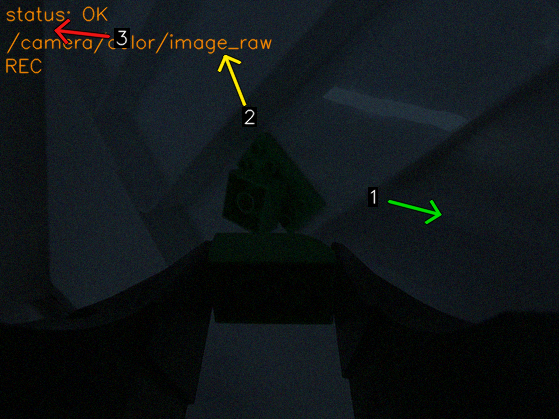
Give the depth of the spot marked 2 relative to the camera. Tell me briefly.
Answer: Around 24 cm.
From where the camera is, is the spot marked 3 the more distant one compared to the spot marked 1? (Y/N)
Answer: Y
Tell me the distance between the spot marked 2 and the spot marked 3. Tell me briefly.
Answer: About 19 cm.
